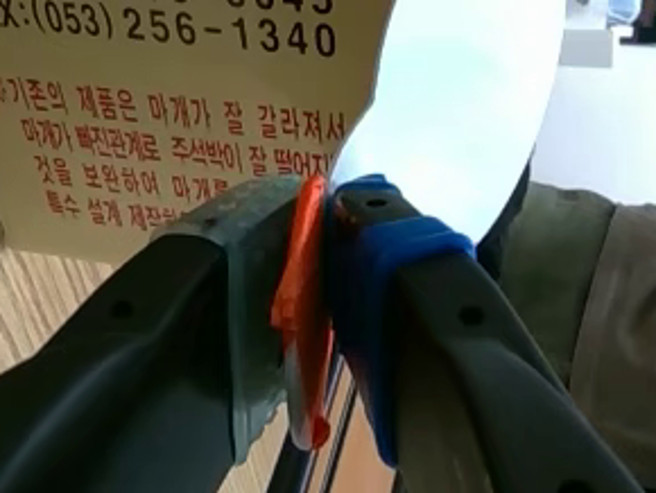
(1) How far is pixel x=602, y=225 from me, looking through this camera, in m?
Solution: 1.101 m
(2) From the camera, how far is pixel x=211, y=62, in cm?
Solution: 15.6 cm
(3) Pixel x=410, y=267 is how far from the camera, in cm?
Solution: 8.8 cm
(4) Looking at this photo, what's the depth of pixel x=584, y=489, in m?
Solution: 0.064 m
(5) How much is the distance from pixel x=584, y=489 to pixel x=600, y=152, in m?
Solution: 2.443 m
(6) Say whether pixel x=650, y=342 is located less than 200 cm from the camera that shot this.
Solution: Yes
